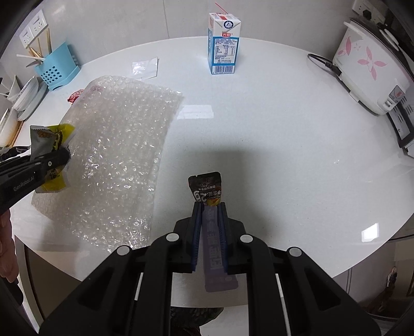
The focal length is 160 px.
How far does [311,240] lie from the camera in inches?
5.92

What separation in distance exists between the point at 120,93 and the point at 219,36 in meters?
0.199

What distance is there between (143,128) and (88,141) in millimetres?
103

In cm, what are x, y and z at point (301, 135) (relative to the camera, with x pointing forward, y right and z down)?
(20.4, 13.4, -4.9)

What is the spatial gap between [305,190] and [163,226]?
17.3cm

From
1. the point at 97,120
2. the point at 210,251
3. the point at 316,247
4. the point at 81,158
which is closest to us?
the point at 210,251

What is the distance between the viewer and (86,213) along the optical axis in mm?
157

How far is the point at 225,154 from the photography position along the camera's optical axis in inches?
7.48

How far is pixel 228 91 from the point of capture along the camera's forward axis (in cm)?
23.3

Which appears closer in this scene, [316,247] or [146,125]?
[316,247]

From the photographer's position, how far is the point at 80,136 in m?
0.202

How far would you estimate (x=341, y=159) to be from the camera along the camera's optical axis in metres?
0.191

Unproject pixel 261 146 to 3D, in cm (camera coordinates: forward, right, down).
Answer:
(19.5, 6.4, -2.8)

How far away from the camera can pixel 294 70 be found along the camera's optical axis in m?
0.273

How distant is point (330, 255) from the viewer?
14.0 centimetres

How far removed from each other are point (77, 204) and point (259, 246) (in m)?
0.228
